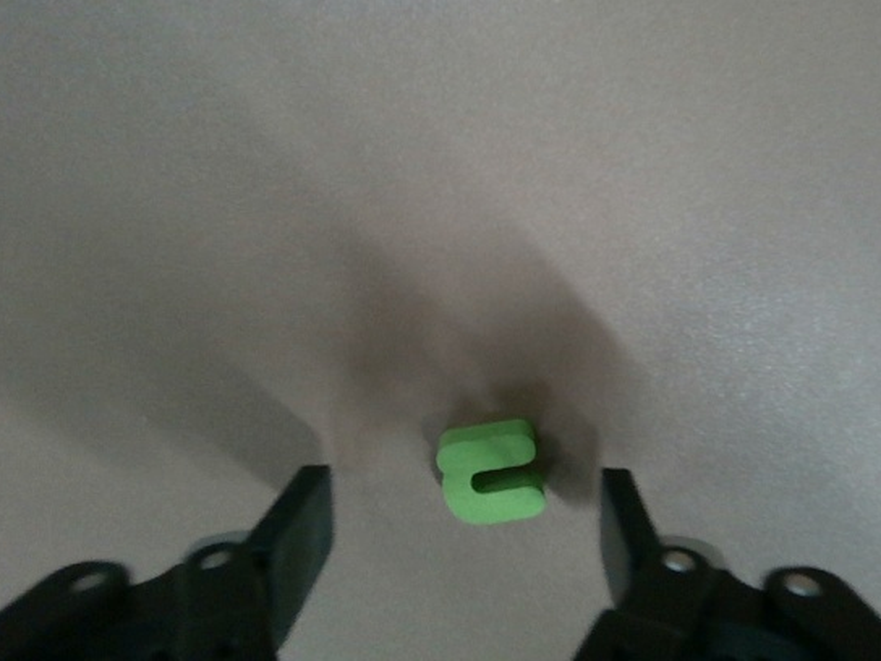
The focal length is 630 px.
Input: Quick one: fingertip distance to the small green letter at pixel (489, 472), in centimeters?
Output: ~1.6 cm
